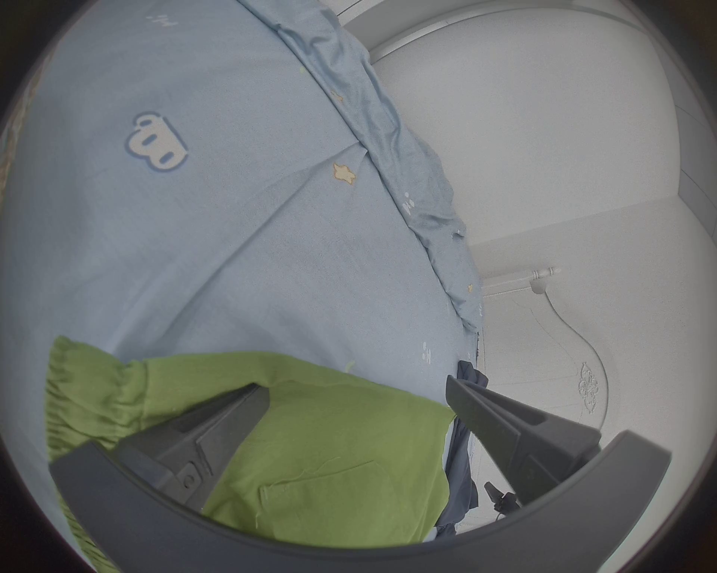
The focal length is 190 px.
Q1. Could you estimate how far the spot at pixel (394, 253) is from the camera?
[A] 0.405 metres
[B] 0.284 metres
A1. [B] 0.284 metres

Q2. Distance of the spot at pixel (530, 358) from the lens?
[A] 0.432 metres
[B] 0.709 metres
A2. [B] 0.709 metres

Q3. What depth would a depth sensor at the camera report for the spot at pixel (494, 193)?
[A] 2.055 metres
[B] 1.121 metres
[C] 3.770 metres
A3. [B] 1.121 metres

